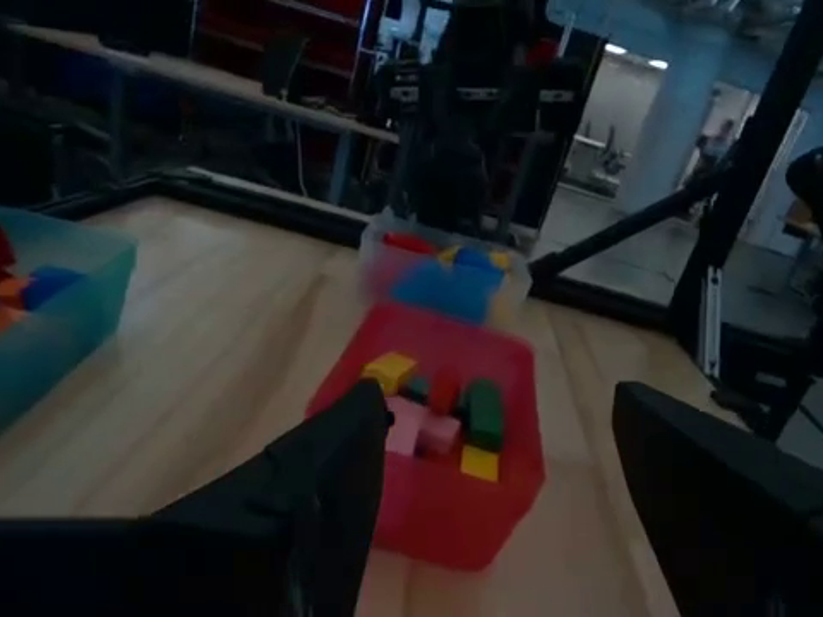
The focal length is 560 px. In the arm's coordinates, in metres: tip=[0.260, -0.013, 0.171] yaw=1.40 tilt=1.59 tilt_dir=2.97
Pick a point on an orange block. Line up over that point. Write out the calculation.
Orange block: at (12, 285)
Where the gripper would land: below the image
Gap right in the image ≈ -0.277 m
Gap up in the image ≈ 0.251 m
Image right, in the arm's axes = (cos(yaw), sin(yaw)) = (cos(1.40), sin(1.40)) = (0.170, 0.985)
Image up, in the arm's axes = (-sin(yaw), cos(yaw)) = (-0.985, 0.170)
Move = gap right · image right + gap up · image up = -0.277 · (0.170, 0.985) + 0.251 · (-0.985, 0.170) = (-0.294, -0.230) m
New position = tip + move = (0.260, -0.013) + (-0.294, -0.230) = (-0.034, -0.243) m
Distance to move = √((-0.294)² + (-0.230)²) = 0.373 m
Already lined up (within 0.02 m)? 0.373 ≥ 0.02, so no
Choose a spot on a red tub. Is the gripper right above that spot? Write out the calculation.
Red tub: at (450, 513)
Where the gripper would land: below the image
Gap right in the image ≈ 0.024 m
Gap up in the image ≈ 0.135 m
Image right, in the arm's axes = (cos(yaw), sin(yaw)) = (cos(1.40), sin(1.40)) = (0.170, 0.985)
Image up, in the arm's axes = (-sin(yaw), cos(yaw)) = (-0.985, 0.170)
Move = gap right · image right + gap up · image up = 0.024 · (0.170, 0.985) + 0.135 · (-0.985, 0.170) = (-0.129, 0.047) m
New position = tip + move = (0.260, -0.013) + (-0.129, 0.047) = (0.131, 0.034) m
Distance to move = √((-0.129)² + 0.047²) = 0.137 m
Lined up (within 0.02 m)? 0.137 ≥ 0.02, so no
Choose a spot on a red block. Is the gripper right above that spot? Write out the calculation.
Red block: at (443, 400)
Where the gripper would land: below the image
Gap right in the image ≈ 0.017 m
Gap up in the image ≈ 0.237 m
Image right, in the arm's axes = (cos(yaw), sin(yaw)) = (cos(1.40), sin(1.40)) = (0.170, 0.985)
Image up, in the arm's axes = (-sin(yaw), cos(yaw)) = (-0.985, 0.170)
Move = gap right · image right + gap up · image up = 0.017 · (0.170, 0.985) + 0.237 · (-0.985, 0.170) = (-0.231, 0.057) m
New position = tip + move = (0.260, -0.013) + (-0.231, 0.057) = (0.029, 0.044) m
Distance to move = √((-0.231)² + 0.057²) = 0.238 m
Lined up (within 0.02 m)? 0.238 ≥ 0.02, so no
